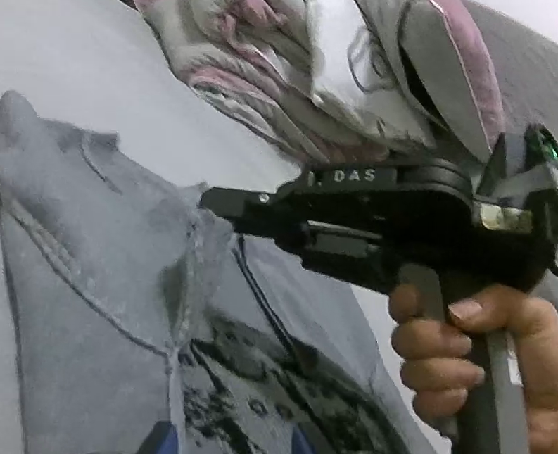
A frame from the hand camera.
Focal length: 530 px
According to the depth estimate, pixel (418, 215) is 23.2 centimetres from the camera.
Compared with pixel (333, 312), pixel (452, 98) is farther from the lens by 49.1 centimetres.
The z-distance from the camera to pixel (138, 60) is 78.1 centimetres.
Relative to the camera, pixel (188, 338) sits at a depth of 25.0 centimetres.
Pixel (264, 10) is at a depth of 89.0 centimetres.
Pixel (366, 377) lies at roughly 38.6 centimetres from the camera.
